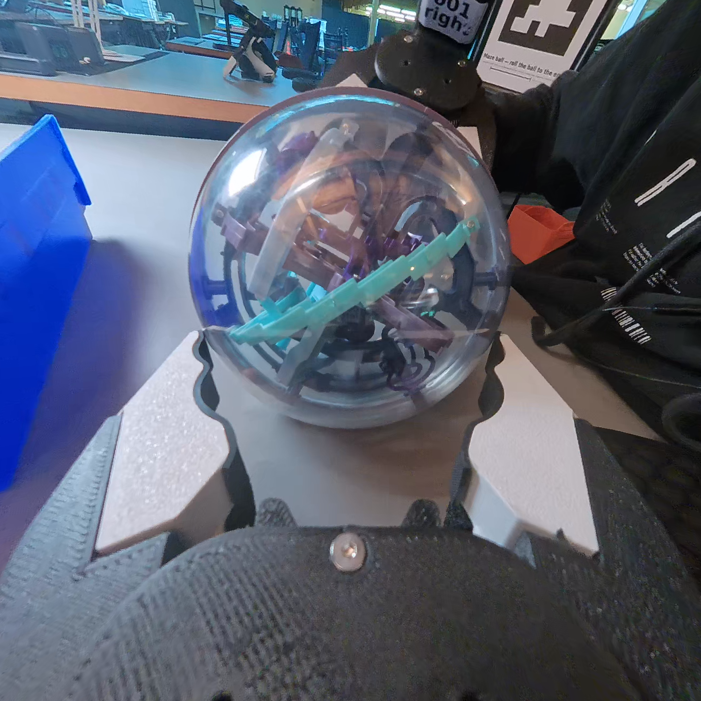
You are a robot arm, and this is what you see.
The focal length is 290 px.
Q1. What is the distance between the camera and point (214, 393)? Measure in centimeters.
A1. 10 centimeters or so.

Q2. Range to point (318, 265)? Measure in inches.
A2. Close to 4 inches.

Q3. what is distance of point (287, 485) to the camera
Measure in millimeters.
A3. The depth is 162 millimeters.

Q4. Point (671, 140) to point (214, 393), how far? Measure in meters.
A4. Roughly 0.36 meters.

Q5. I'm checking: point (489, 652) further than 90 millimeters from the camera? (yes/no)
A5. No.

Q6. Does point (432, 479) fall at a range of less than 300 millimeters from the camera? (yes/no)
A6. Yes.

